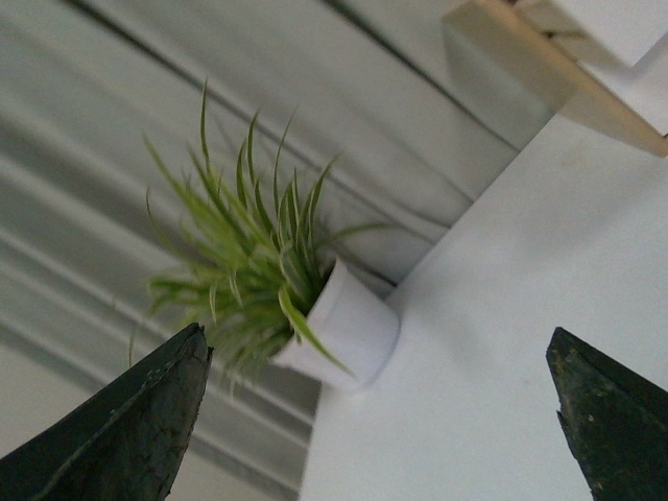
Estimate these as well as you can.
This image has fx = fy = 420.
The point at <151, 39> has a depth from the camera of 53.2 cm.
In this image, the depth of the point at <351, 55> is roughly 54.1 cm.
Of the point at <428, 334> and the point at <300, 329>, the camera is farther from the point at <428, 334>.
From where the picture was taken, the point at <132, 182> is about 62.8 cm away.
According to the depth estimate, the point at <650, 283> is 29.2 cm from the camera.
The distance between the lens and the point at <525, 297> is 40.7 cm.
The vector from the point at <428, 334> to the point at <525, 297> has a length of 15.9 cm.
